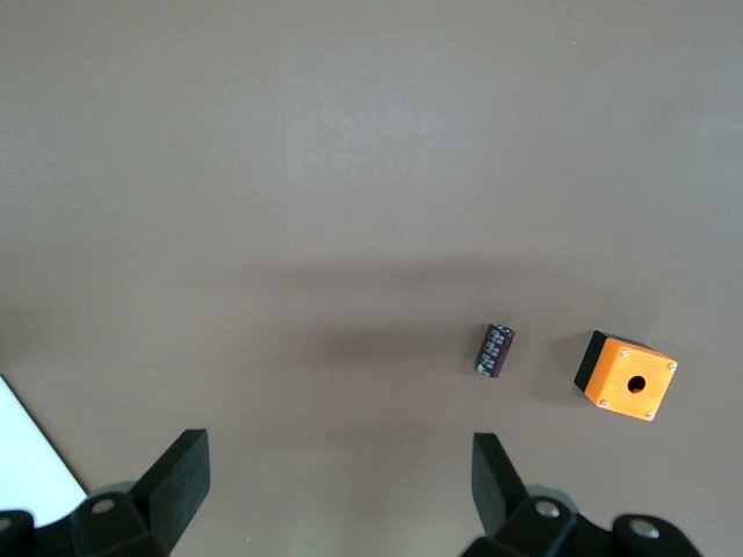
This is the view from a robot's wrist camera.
the cylinder left/right of gripper ... Right.
the cylinder forward distance from tips along the tool axis ... 15 in.
